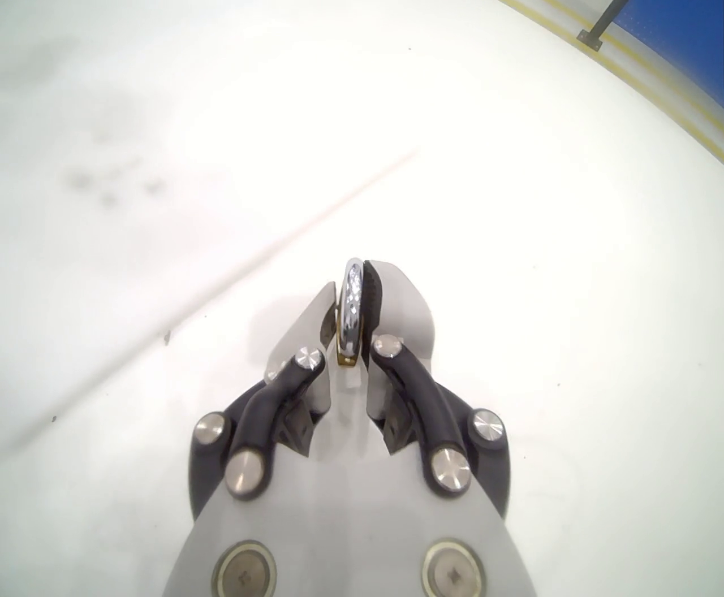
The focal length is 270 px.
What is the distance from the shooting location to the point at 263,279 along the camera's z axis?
153mm

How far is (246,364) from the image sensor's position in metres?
0.141

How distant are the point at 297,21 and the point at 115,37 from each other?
14.9 cm

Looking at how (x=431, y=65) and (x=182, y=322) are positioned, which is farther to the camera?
(x=431, y=65)

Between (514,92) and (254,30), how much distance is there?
0.221 metres

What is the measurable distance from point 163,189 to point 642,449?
0.330m

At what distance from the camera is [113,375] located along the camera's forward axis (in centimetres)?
13.3

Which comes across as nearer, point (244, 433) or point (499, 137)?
point (244, 433)

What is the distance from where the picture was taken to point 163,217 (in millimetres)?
156

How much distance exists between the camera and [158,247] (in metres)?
0.151

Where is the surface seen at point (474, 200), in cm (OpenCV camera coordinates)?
(8.2, -6.1, 18.2)

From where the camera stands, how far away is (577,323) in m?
0.165

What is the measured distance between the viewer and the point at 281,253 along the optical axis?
15.8 centimetres

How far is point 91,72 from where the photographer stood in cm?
18.4

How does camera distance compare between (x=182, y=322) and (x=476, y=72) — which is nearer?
(x=182, y=322)

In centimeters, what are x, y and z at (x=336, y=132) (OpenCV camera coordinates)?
(-1.3, -11.0, 18.6)

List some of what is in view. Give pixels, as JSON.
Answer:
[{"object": "lock", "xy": [350, 308]}]

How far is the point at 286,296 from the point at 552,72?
31.2cm
